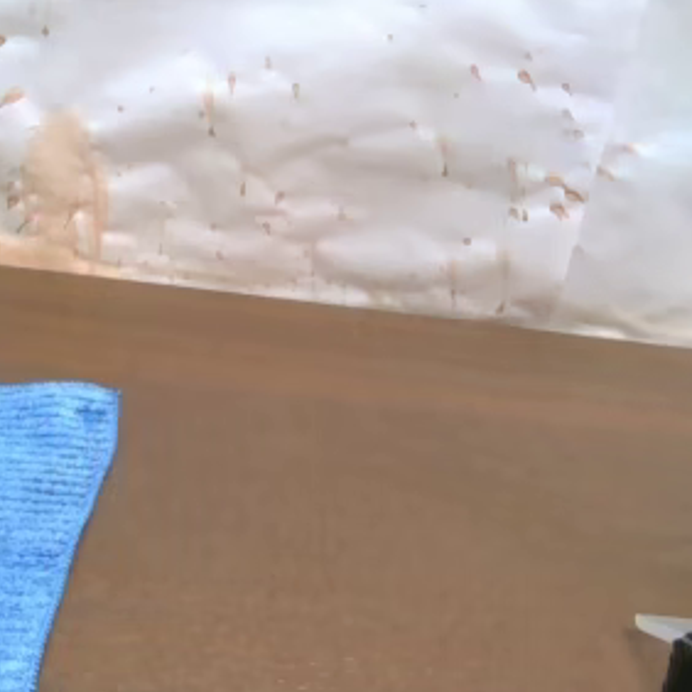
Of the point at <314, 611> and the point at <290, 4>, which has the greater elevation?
The point at <290, 4>.
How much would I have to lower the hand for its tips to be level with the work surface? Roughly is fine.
168 mm.
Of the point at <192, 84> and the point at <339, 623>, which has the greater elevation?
The point at <192, 84>.
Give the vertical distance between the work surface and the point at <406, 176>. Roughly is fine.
103 mm.
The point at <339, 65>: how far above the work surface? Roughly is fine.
171 mm.
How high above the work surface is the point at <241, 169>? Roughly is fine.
91 mm.
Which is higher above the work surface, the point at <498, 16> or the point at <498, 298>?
The point at <498, 16>.
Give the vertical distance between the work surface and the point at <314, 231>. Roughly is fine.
53 mm.
